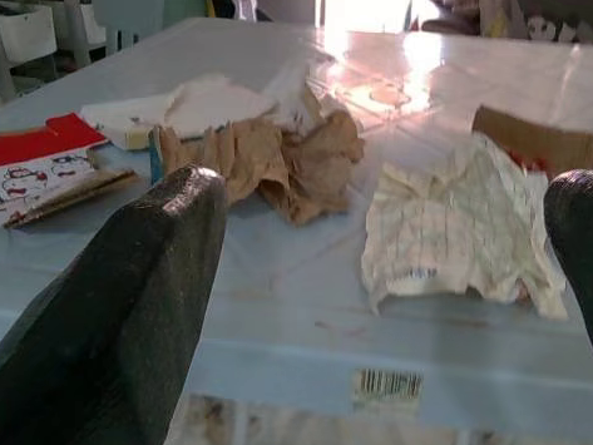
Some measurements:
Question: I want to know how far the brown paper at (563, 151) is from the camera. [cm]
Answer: The depth is 39.9 centimetres.

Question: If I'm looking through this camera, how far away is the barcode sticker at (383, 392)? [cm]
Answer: Roughly 22.4 centimetres from the viewpoint.

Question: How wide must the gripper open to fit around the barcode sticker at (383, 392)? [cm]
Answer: Looks like 1.9 centimetres.

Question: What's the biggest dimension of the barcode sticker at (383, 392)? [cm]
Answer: 2.9 centimetres, roughly.

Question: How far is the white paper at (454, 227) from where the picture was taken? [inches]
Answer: Roughly 11.3 inches from the viewpoint.

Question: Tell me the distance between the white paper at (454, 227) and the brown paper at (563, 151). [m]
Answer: Close to 0.163 metres.

